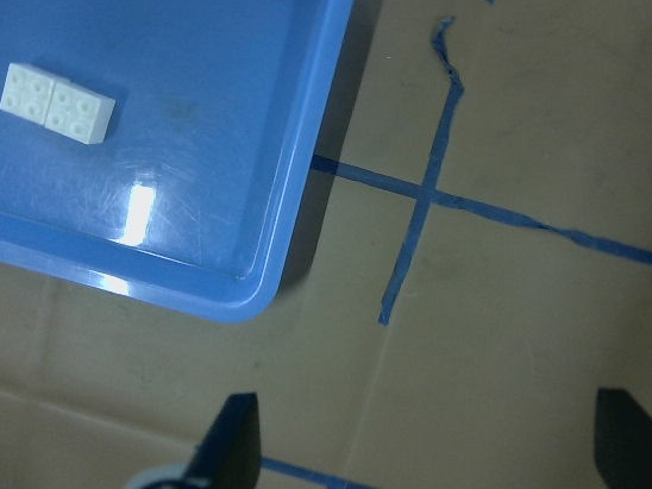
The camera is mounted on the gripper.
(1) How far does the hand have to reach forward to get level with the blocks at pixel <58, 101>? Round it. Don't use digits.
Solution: twenty-two centimetres
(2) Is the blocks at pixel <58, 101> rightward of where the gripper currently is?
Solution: nope
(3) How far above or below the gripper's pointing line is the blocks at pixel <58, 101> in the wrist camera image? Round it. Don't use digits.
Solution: eleven centimetres up
